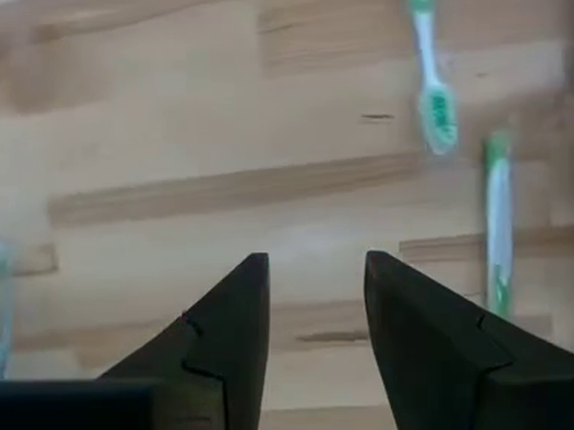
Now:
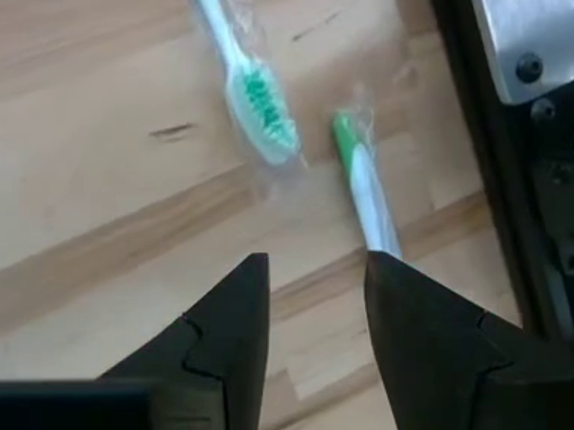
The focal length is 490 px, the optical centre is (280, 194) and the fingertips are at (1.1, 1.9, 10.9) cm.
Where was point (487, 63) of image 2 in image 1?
out of view
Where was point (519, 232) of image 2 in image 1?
out of view
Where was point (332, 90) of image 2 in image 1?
[494, 116]
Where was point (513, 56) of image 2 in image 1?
out of view
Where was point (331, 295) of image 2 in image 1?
[451, 258]
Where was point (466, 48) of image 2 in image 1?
out of view
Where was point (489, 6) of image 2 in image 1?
out of view
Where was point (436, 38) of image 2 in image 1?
out of view
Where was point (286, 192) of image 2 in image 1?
[439, 176]
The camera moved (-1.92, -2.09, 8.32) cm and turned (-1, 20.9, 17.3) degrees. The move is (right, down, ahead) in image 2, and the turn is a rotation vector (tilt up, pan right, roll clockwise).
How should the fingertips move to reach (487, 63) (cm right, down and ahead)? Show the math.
Same point in image 1: out of view, so can't triangulate
Depth ≈ 15.7 cm
Right of the camera = (x - centre x) · depth / focal length = (487 - 280) · 15.7 / 490 = 6.6 cm
Down from the camera = (y - centre y) · depth / focal length = (63 - 194) · 15.7 / 490 = -4.2 cm
Offset = (right, down, depth) - fingertips = (6.6, -4.2, 15.7) - (1.1, 1.9, 10.9) = (5.5, -6.1, 4.8) cm
Between the fingers? no
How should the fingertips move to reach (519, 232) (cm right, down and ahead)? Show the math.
Same point in image 1: out of view, so can't triangulate
Depth ≈ 18.0 cm
Right of the camera = (x - centre x) · depth / focal length = (519 - 280) · 18.0 / 490 = 8.8 cm
Down from the camera = (y - centre y) · depth / focal length = (232 - 194) · 18.0 / 490 = 1.4 cm
Offset = (right, down, depth) - fingertips = (8.8, 1.4, 18.0) - (1.1, 1.9, 10.9) = (7.7, -0.5, 7.1) cm
Between the fingers? no
